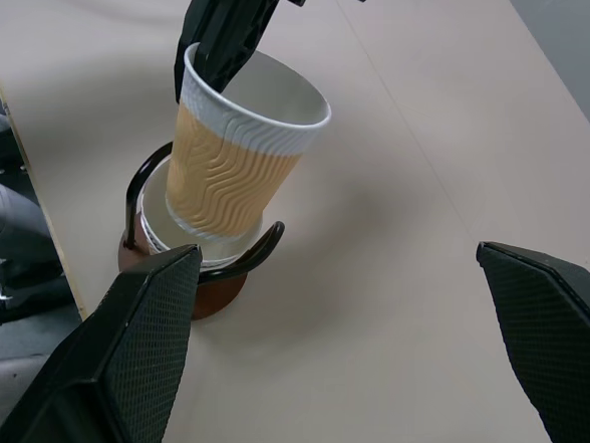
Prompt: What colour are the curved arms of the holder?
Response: The curved arms are black.

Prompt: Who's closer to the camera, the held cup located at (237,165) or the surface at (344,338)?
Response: the held cup located at (237,165)

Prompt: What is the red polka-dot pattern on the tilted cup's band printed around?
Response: No polka dots; the band is tan with wavy lines.

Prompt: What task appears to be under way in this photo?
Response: A gripper is moving a paper cup into or out of a holder.

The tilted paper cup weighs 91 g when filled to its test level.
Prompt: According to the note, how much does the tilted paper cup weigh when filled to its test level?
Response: It weighs 91 g when filled to its test level.

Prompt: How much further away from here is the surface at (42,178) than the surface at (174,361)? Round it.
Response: 24 cm

